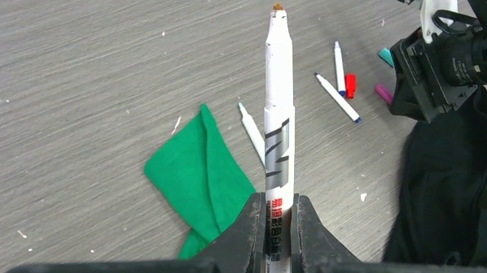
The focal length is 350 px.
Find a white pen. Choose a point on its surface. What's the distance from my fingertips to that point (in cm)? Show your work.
Where the fingertips would meet: pixel (275, 204), depth ≈ 14.9 cm
White pen: pixel (325, 83), depth ≈ 46.3 cm
Ahead = object depth − fingertip depth = 46.3 − 14.9 = 31.4 cm
Right of the fingertips ≈ 6.1 cm
Down from the fingertips ≈ -12.2 cm
Distance = √(ahead² + right² + down²) = √(31.4² + 6.1² + (-12.2)²) = 34.2 cm
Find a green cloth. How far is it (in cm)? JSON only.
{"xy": [193, 171], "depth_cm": 38.7}
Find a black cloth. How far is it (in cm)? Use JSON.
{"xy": [467, 224], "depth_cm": 42.6}
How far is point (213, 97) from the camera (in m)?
0.426
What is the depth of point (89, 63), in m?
0.402
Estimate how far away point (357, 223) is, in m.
0.424
